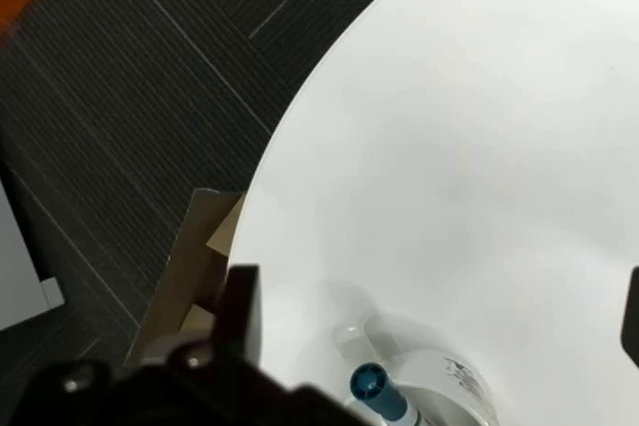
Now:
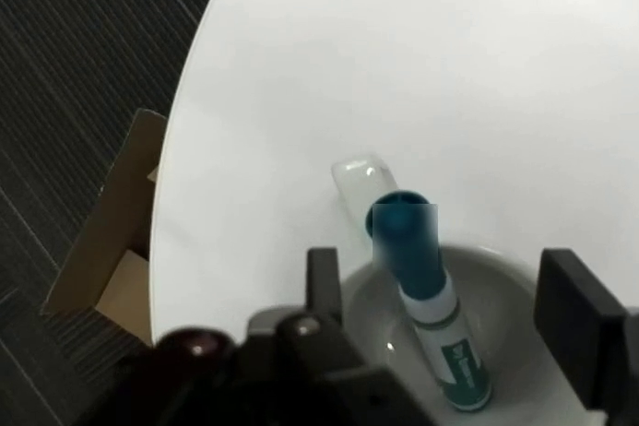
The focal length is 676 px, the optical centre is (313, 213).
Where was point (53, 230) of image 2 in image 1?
[126, 285]
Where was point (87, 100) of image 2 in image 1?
[148, 170]
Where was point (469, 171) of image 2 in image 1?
[440, 298]
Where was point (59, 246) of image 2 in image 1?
[133, 299]
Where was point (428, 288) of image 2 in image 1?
[397, 413]
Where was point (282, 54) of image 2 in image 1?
[303, 220]
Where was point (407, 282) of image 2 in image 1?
[383, 407]
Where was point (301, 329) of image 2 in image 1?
on the gripper
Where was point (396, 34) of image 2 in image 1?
[381, 204]
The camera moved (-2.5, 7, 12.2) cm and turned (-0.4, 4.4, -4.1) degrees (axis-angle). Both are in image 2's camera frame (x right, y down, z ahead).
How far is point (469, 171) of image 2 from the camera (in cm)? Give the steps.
In image 1: (440, 298)
Lens distortion: small
With the camera's turn undone = (440, 298) rotated by (0.4, -4.4, 4.1) degrees = (381, 299)
Shift in y = 299 - 171 = 128 px
Pixels from centre = 299 - 213 = 86 px
Depth = (focal length · move down - pixels from centre · move ahead) / shift = (676 · 7 - 86 · 12.2) / 128 = (4732 - 1049.2) / 128 = 3682.8 / 128 = 28.8 cm
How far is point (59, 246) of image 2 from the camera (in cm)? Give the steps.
In image 1: (133, 299)
Lens distortion: small
With the camera's turn undone = (133, 299) rotated by (0.4, -4.4, 4.1) degrees = (71, 281)
Shift in y = 281 - 246 = 35 px
Pixels from centre = 281 - 213 = 68 px
Depth = (focal length · move down - pixels from centre · move ahead) / shift = (676 · 7 - 68 · 12.2) / 35 = (4732 - 829.6) / 35 = 3902.4 / 35 = 111.5 cm
